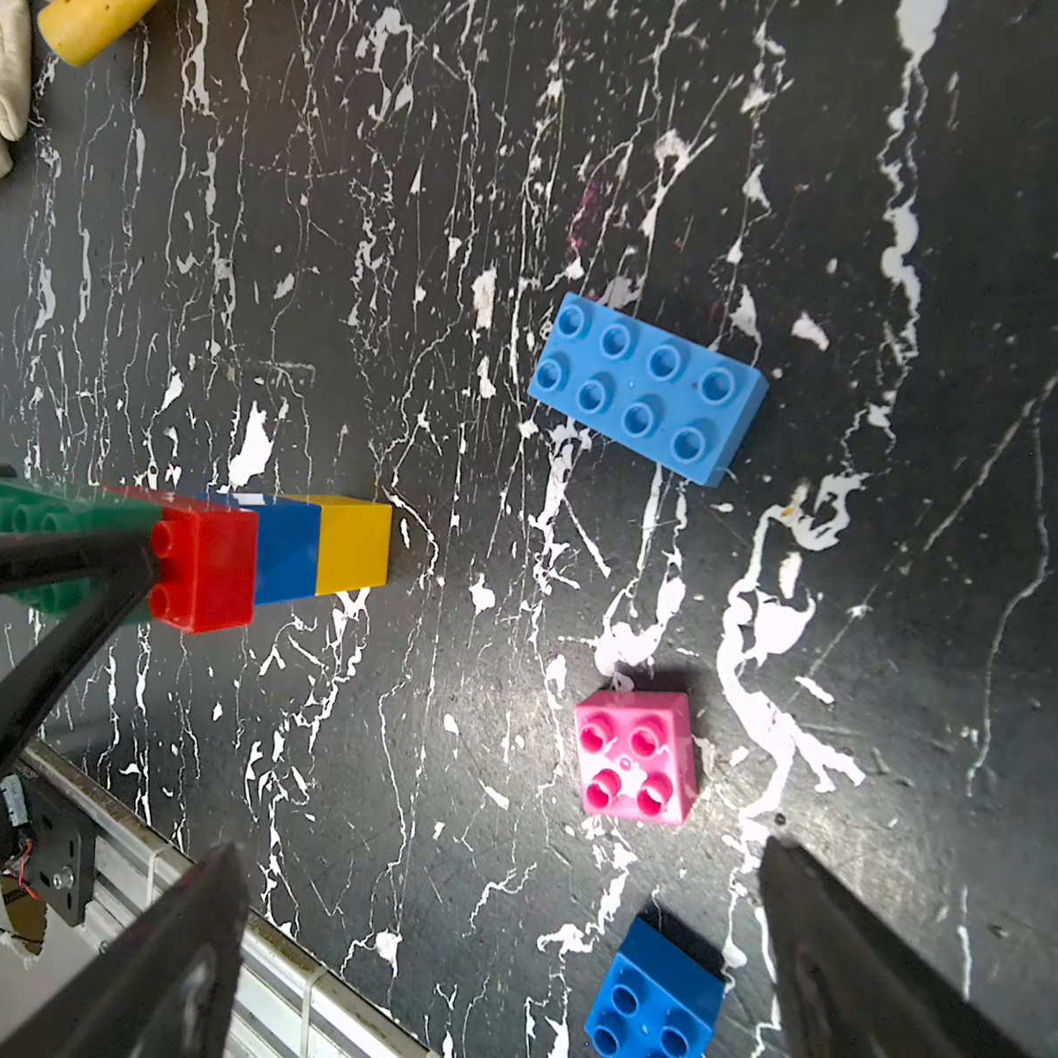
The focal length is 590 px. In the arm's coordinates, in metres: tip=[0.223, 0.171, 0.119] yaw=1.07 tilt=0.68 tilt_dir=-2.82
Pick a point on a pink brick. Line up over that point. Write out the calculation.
Pink brick: at (634, 756)
Where the gripper would land: (670, 719)
Gap right in the picture ~ -0.011 m
Gap up in the picture ~ -0.012 m
Picture right, in the arm's axes = (cos(yaw), sin(yaw)) = (cos(1.07), sin(1.07)) = (0.480, 0.877)
Picture up, in the arm's axes = (-sin(yaw), cos(yaw)) = (-0.877, 0.480)
Move = gap right * picture right + gap up * picture up = -0.011 * (0.480, 0.877) + (-0.012) * (-0.877, 0.480) = (0.005, -0.015) m
New position = tip + move = (0.223, 0.171) + (0.005, -0.015) = (0.228, 0.156) m
Distance to move = sqrt(0.005**2 + (-0.015)**2) = 0.016 m
Lined up before the move (within 0.02 m)? 0.016 < 0.02, so yes
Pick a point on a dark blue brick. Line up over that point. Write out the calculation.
Dark blue brick: at (653, 997)
Where the gripper would land: (670, 719)
Gap right in the picture ~ -0.006 m
Gap up in the picture ~ -0.079 m
Picture right, in the arm's axes = (cos(yaw), sin(yaw)) = (cos(1.07), sin(1.07)) = (0.480, 0.877)
Picture up, in the arm's axes = (-sin(yaw), cos(yaw)) = (-0.877, 0.480)
Move = gap right * picture right + gap up * picture up = -0.006 * (0.480, 0.877) + (-0.079) * (-0.877, 0.480) = (0.066, -0.043) m
New position = tip + move = (0.223, 0.171) + (0.066, -0.043) = (0.289, 0.128) m
Distance to move = sqrt(0.066**2 + (-0.043)**2) = 0.079 m
Lined up before the move (within 0.02 m)? 0.079 >= 0.02, so no
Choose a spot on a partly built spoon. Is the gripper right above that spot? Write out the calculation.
Partly built spoon: at (273, 551)
Where the gripper would land: (670, 719)
Gap right in the picture ~ -0.118 m
Gap up in the picture ~ 0.043 m
Picture right, in the arm's axes = (cos(yaw), sin(yaw)) = (cos(1.07), sin(1.07)) = (0.480, 0.877)
Picture up, in the arm's axes = (-sin(yaw), cos(yaw)) = (-0.877, 0.480)
Move = gap right * picture right + gap up * picture up = -0.118 * (0.480, 0.877) + 0.043 * (-0.877, 0.480) = (-0.094, -0.083) m
New position = tip + move = (0.223, 0.171) + (-0.094, -0.083) = (0.129, 0.088) m
Distance to move = sqrt((-0.094)**2 + (-0.083)**2) = 0.125 m
Lined up (within 0.02 m)? 0.125 >= 0.02, so no
